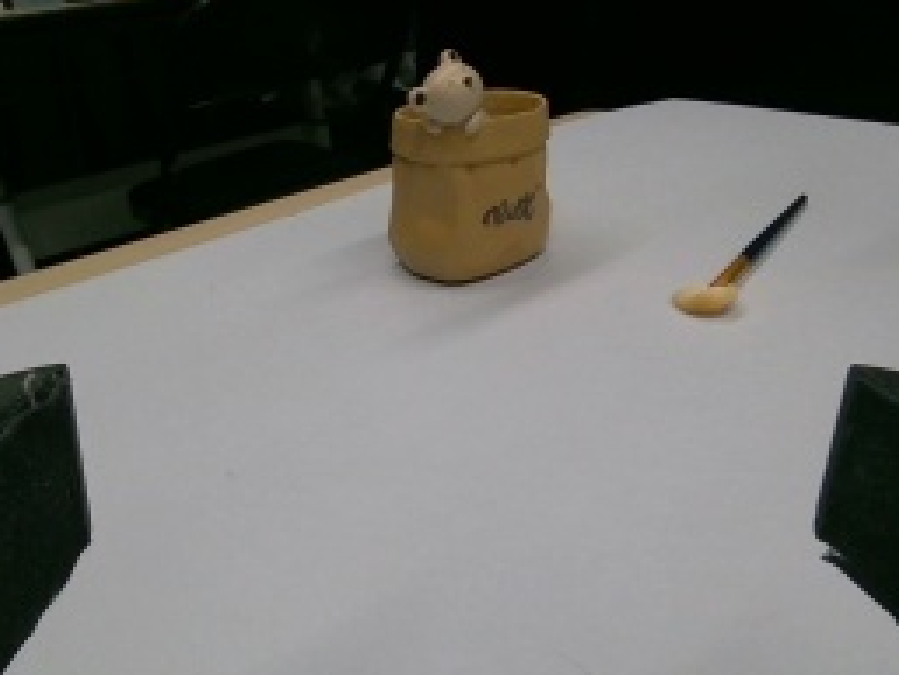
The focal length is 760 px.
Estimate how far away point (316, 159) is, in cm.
140.5
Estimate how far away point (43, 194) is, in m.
1.54
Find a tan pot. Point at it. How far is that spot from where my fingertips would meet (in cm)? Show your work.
Where the fingertips would meet: at (463, 442), depth ~ 11.4 cm
Tan pot: at (466, 215), depth ~ 36.3 cm
Forward = object depth - fingertip depth = 36.3 - 11.4 = 24.9 cm
Right of the fingertips ~ 2.3 cm
Down from the fingertips ~ -9.2 cm
Total distance = sqrt(forward**2 + right**2 + down**2) = sqrt(24.9**2 + 2.3**2 + (-9.2)**2) = 26.6 cm
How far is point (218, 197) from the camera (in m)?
1.25
